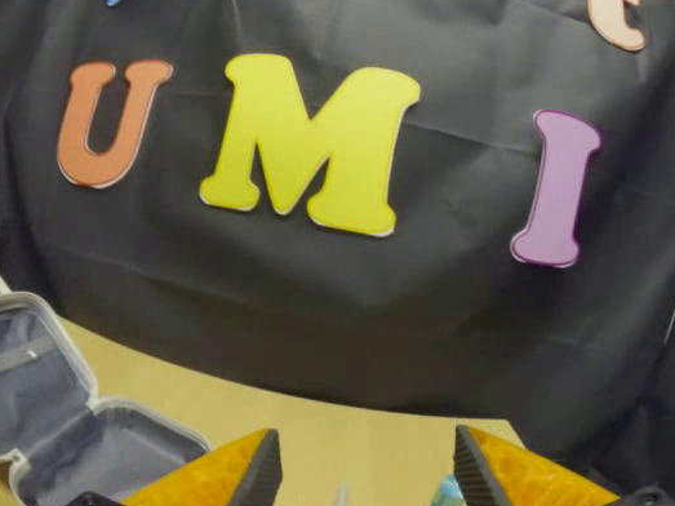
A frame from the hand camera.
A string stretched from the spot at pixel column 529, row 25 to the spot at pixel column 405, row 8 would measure 243 millimetres.
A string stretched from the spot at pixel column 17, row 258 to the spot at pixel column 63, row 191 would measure 178 millimetres.
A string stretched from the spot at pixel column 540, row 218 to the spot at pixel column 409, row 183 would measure 249 millimetres.
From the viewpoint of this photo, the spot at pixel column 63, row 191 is 672 millimetres away.
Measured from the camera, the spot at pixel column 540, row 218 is 708 millimetres away.
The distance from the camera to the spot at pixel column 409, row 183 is 722 millimetres.
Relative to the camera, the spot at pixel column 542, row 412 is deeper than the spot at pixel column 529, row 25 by 130 millimetres.
